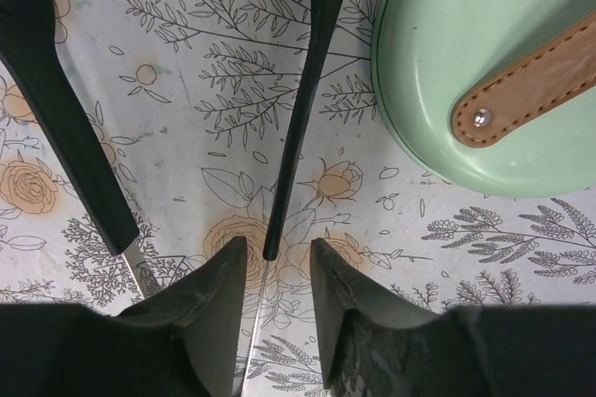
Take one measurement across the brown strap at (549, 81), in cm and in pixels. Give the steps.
True span ≈ 1.8 cm
Opposite edges: (531, 54), (563, 103)
Span in the image = √((563 - 531)² + (103 - 54)²) = 59 px
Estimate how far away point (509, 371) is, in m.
0.03
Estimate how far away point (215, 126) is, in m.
0.15
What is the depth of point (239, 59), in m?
0.14
